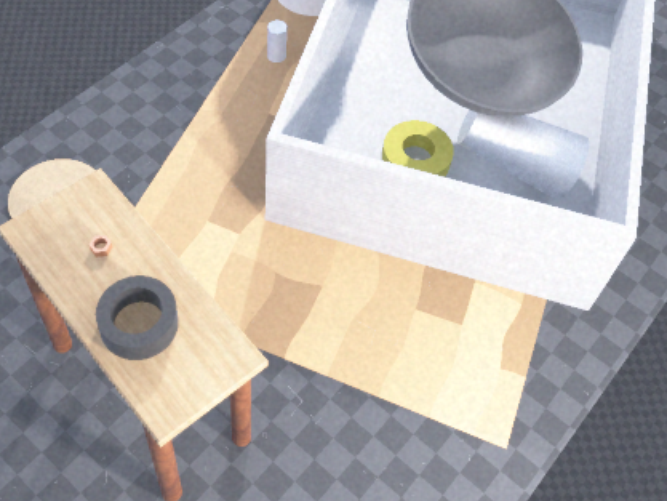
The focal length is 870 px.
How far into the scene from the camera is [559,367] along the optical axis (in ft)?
2.457

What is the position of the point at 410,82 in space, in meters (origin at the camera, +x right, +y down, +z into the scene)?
(0.081, -0.177, 0.904)

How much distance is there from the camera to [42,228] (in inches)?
23.36

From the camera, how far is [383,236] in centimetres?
77.1

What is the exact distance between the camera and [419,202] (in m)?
0.716

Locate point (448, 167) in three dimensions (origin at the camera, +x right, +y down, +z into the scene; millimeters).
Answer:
(110, -80, 831)

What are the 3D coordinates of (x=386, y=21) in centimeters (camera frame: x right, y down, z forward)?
(5.9, -25.4, 95.0)

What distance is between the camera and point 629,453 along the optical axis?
1608 mm

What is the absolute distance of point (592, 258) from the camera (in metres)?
0.714

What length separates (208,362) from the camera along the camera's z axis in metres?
0.552

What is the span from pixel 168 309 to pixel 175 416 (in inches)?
2.55

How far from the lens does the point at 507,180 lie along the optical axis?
0.845 meters

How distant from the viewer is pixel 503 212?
69.6cm

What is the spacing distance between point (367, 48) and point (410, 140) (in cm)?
14.0

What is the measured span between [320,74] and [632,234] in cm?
32.7
